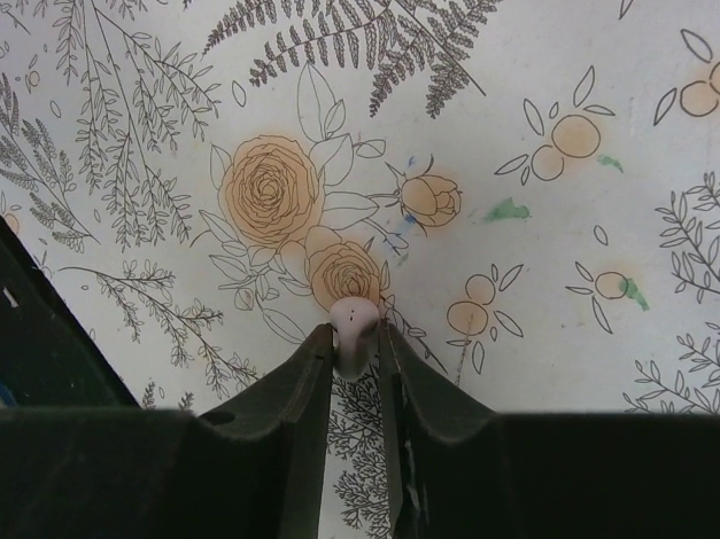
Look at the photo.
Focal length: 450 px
[request] If you measured from the camera, would the point at 132,337 or the point at 417,298 be closer?
[reply] The point at 417,298.
[request] I need to know which of the point at 311,491 and the point at 457,18 is farther from the camera.
[reply] The point at 457,18.
[request] Is the separation between the point at 170,360 and the camera under 40 cm? (Y/N)
[reply] Y.
[request] How far into the scene is the point at 563,396, counting from the camera? Answer in cm. Round it.
[reply] About 14 cm.
[request] the camera and the point at 331,149 less than 30 cm apart? (Y/N)
[reply] Y.
